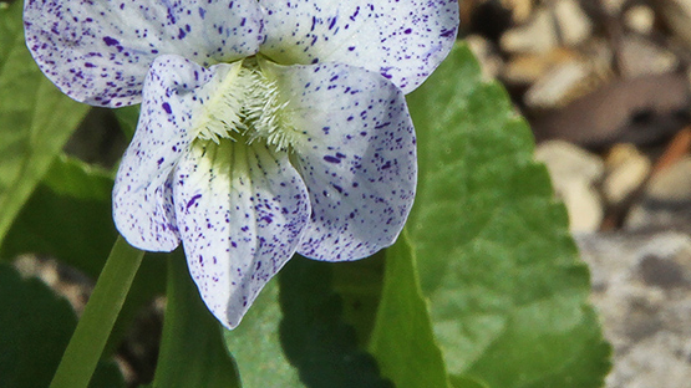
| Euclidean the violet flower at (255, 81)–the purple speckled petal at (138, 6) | 0.01 m |
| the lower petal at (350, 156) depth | 0.12 m |
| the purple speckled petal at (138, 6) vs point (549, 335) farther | Point (549, 335) |
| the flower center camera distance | 0.12 m |
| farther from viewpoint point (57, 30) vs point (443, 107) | Point (443, 107) |
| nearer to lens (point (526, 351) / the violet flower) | The violet flower |
